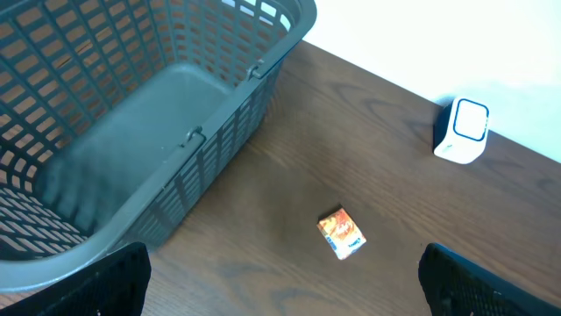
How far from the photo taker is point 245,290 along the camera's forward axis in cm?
45.0

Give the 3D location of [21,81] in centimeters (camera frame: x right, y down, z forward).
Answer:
(-32.2, -9.4, 34.7)

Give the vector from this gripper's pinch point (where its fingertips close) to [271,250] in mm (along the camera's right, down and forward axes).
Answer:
(-19, 124, 390)

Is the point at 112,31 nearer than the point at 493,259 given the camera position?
Yes

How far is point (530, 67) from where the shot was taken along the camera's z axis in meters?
0.55

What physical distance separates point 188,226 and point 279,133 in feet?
0.82

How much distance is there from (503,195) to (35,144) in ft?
2.90

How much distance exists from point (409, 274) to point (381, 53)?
0.48 metres

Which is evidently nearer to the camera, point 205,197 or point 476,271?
point 476,271

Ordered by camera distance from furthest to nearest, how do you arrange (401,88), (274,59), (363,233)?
(401,88)
(363,233)
(274,59)

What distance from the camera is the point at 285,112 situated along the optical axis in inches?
24.29

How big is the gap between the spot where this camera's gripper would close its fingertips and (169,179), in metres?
0.16

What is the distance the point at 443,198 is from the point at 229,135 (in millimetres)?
470

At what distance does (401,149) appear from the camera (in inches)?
24.64

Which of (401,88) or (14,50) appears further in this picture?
(401,88)

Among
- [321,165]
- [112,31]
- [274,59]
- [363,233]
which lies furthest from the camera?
[321,165]

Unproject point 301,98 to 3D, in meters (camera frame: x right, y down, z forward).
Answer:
(0.043, -0.133, 0.642)

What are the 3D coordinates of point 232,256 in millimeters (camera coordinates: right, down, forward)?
(-83, 163, 469)

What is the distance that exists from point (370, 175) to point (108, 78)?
511mm

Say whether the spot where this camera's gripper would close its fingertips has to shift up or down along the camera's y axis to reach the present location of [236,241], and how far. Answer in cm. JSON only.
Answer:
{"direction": "down", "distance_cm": 10.8}

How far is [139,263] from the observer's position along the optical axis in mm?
91

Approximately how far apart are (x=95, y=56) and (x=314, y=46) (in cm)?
48.8

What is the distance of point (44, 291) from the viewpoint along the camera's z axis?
6.3 cm

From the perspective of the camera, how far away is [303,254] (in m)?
0.49

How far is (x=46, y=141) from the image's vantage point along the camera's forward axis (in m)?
0.43

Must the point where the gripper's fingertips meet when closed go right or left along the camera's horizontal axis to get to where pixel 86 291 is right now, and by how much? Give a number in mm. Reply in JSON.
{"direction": "left", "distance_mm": 47}

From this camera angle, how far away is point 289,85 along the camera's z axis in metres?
0.65
